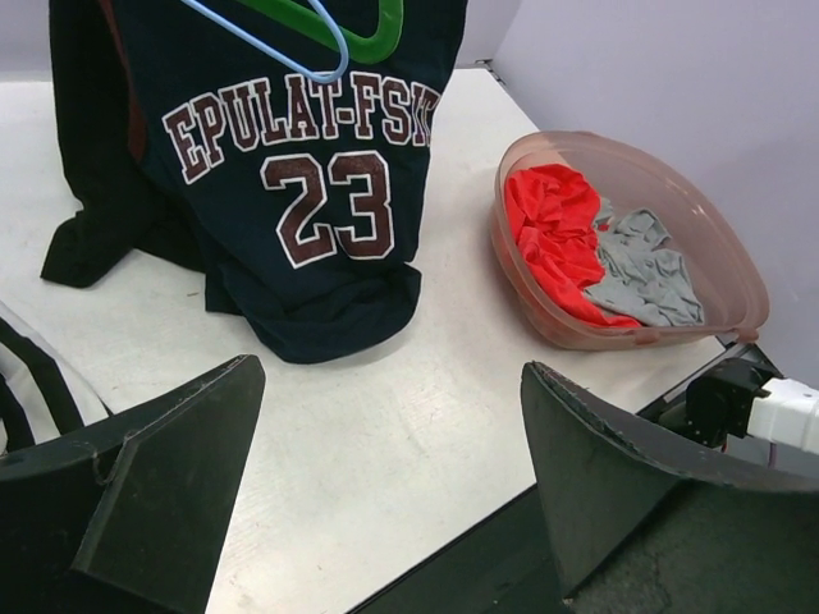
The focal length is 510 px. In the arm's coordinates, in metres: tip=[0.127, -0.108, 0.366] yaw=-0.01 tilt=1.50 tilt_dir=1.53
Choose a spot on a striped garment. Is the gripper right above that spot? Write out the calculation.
Striped garment: at (46, 402)
Going straight down, the gripper lands at: (260, 556)
Error right in the picture ≈ -0.198 m
Error up in the picture ≈ 0.103 m
Picture right, in the arm's axes = (cos(yaw), sin(yaw)) = (cos(-0.01), sin(-0.01)) = (1.000, -0.010)
Picture up, in the arm's axes = (-sin(yaw), cos(yaw)) = (0.010, 1.000)
Move = error right × picture right + error up × picture up = -0.198 × (1.000, -0.010) + 0.103 × (0.010, 1.000) = (-0.197, 0.105) m
Goal = tip + move = (0.127, -0.108) + (-0.197, 0.105) = (-0.070, -0.003) m
Distance to move = √((-0.197)² + 0.105²) = 0.223 m
Lined up (within 0.02 m)? 0.223 ≥ 0.02, so no
